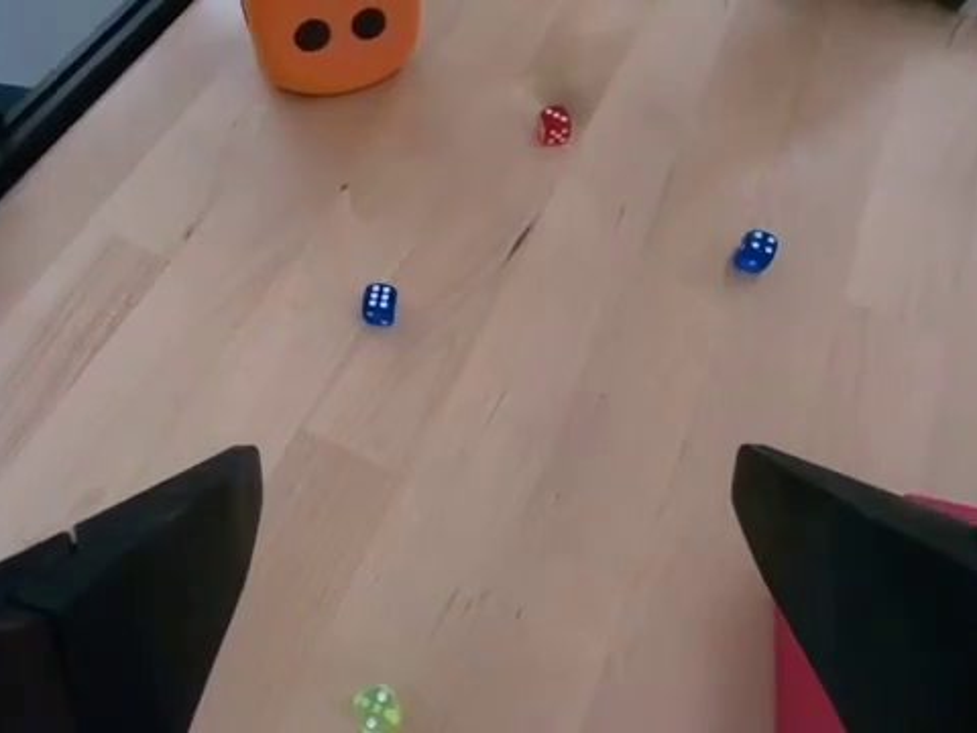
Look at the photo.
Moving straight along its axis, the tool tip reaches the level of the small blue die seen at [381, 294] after 18 centimetres.
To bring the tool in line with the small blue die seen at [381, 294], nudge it left.
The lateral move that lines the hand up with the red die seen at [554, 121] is 4 centimetres right.
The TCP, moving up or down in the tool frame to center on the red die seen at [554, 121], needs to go 5 centimetres up.
